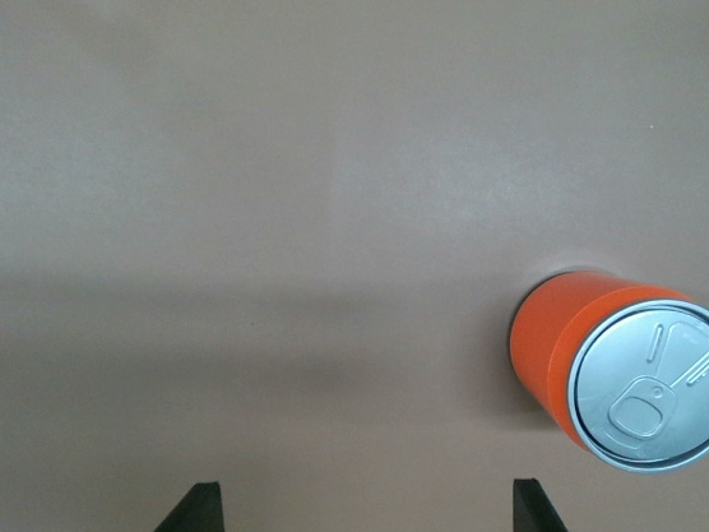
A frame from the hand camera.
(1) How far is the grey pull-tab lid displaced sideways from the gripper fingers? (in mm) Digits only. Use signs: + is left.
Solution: -244
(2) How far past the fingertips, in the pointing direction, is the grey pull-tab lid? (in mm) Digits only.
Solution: 273
